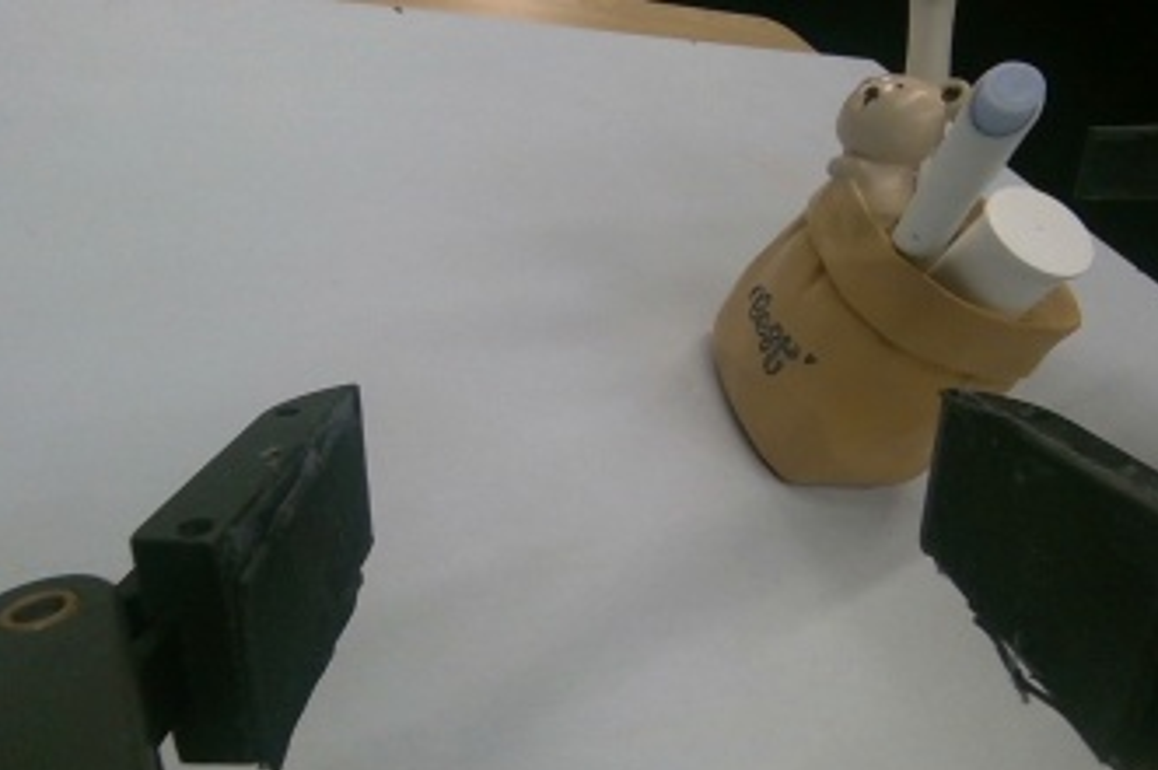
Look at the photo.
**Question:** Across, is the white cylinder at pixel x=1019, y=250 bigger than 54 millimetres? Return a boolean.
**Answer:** False

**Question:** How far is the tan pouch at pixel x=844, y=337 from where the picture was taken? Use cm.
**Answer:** Around 20.1 centimetres

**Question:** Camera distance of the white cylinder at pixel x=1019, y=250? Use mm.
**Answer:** Around 168 millimetres

